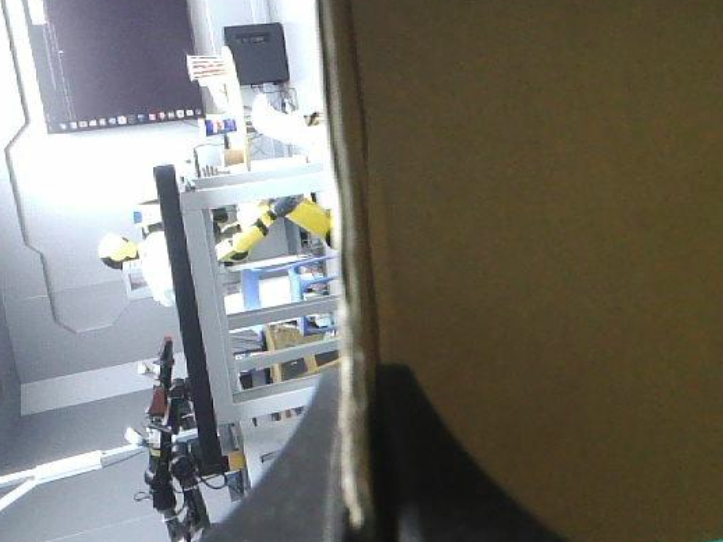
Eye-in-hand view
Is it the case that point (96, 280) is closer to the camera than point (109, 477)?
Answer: nope
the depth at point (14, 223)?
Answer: 5.77 meters
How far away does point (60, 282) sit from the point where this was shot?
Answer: 6.00 meters
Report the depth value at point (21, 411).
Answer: 5.95 meters
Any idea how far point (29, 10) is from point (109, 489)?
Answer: 3.82 meters
